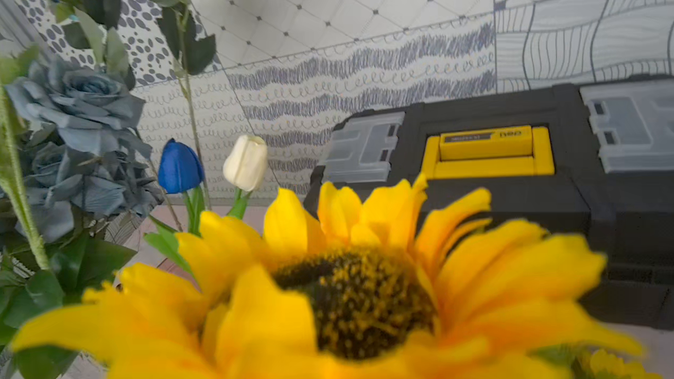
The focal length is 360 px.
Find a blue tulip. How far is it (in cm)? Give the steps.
Pixel: (182, 173)
Edge pixels: (181, 143), (181, 192)
Apparent size = 192 - 143 = 49 px
Actual size ≈ 4.0 cm
Distance = focal length × actual size / apparent size = 360 × 4.0 / 49 = 29.4 cm
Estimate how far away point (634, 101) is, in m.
0.347
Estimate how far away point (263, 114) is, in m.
0.629
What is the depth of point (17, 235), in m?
0.323
